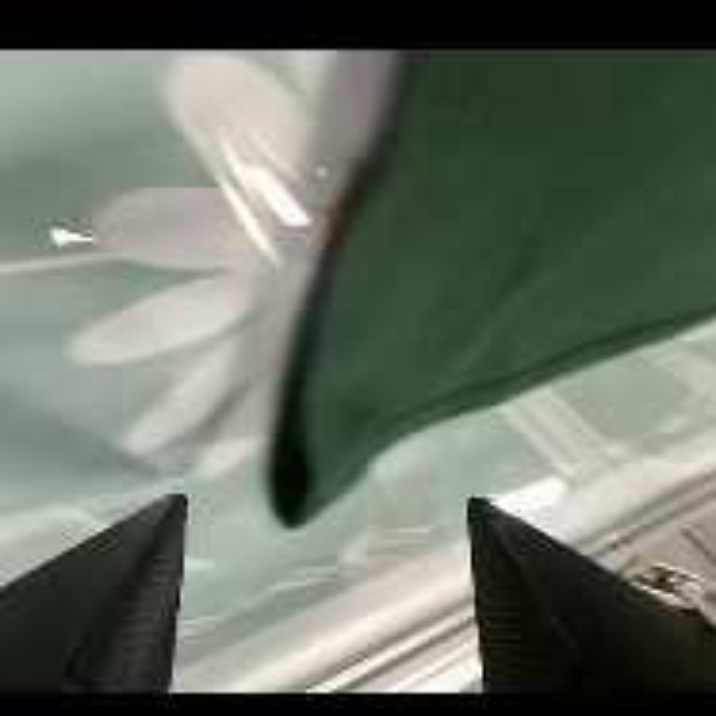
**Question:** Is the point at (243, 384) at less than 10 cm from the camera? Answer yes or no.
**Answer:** no

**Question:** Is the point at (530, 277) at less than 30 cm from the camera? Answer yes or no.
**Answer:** yes

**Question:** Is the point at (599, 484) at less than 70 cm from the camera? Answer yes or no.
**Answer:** yes

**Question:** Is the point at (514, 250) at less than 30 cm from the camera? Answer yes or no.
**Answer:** yes

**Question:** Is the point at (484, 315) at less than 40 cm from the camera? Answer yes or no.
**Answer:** yes

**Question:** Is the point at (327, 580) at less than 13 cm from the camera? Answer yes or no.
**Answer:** no

